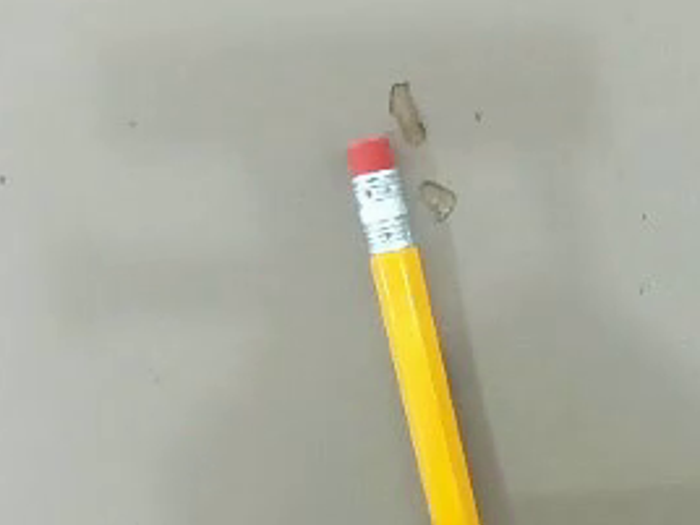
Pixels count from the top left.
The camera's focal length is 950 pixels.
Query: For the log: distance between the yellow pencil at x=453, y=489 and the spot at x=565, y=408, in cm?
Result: ~2.2 cm
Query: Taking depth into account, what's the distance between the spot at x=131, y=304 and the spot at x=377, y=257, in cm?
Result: ~4.4 cm
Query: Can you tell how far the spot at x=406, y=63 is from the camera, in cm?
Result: ~14.4 cm
